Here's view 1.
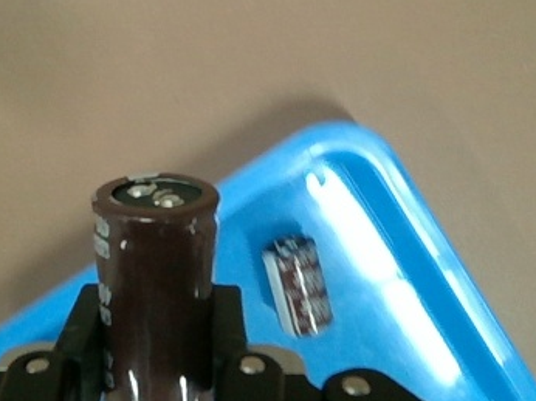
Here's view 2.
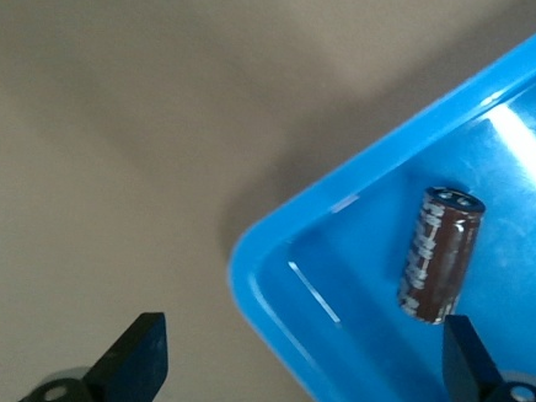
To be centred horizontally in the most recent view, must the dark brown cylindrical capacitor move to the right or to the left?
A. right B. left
B. left
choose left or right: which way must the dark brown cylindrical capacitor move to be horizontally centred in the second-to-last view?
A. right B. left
A. right
